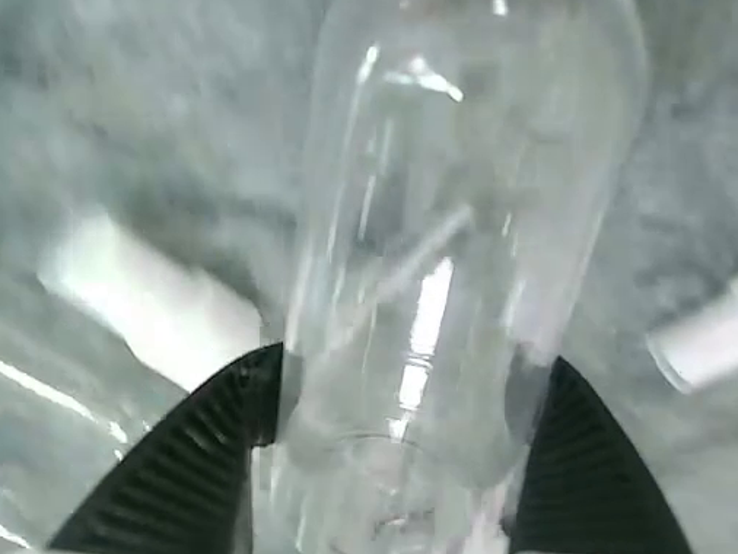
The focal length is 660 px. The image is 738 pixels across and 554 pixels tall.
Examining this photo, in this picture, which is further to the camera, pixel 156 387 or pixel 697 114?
pixel 156 387

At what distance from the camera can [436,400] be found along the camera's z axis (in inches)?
4.52

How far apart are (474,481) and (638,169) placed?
0.249ft

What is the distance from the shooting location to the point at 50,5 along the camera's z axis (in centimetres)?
11.7

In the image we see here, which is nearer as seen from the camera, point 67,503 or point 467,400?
point 467,400

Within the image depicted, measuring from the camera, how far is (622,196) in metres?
0.15

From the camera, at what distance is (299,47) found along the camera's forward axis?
12.5 cm

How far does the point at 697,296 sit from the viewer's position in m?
0.17

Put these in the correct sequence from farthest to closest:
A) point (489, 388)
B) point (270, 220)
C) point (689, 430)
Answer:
point (689, 430) > point (270, 220) > point (489, 388)

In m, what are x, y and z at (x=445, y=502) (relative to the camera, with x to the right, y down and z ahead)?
(0.013, 0.039, 0.116)

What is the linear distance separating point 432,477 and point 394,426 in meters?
0.01

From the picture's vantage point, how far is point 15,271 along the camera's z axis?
152 millimetres

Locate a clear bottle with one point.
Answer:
(457, 200)

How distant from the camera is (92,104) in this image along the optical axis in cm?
12.9

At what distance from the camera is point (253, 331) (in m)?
0.17

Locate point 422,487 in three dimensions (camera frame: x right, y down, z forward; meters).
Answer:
(0.009, 0.037, 0.117)

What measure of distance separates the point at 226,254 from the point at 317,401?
51 millimetres
